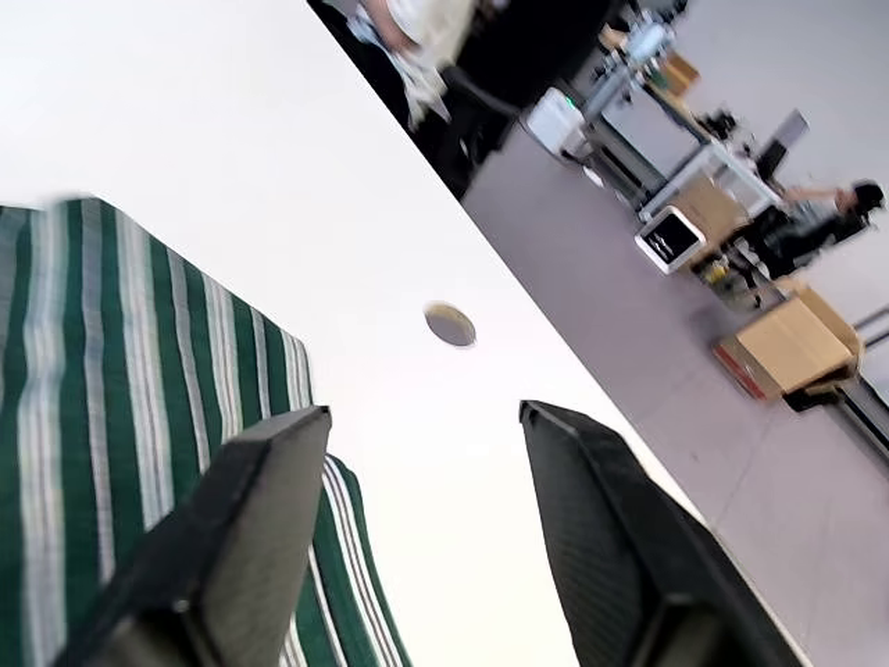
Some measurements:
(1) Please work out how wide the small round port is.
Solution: 5.1 centimetres
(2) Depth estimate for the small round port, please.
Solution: 35.6 centimetres
